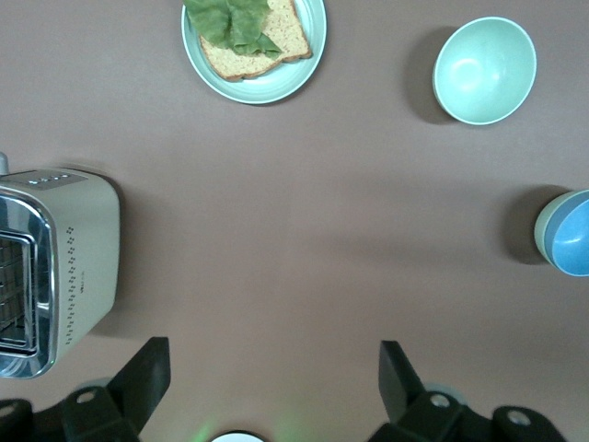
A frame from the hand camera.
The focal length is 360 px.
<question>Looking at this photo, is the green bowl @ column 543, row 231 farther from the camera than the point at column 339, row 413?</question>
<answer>No.</answer>
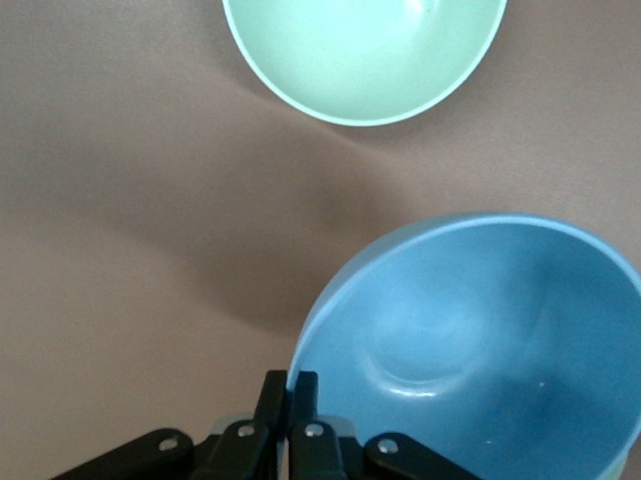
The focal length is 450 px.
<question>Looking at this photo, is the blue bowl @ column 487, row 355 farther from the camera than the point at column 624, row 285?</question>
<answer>Yes.</answer>
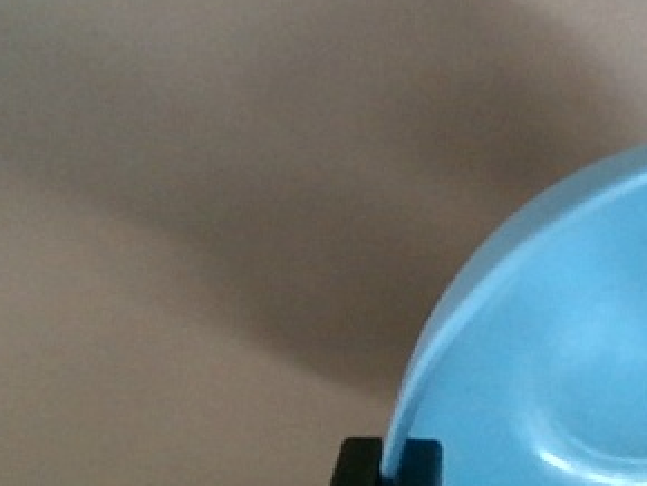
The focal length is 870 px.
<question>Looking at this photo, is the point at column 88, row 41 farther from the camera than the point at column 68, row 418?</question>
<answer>No.</answer>
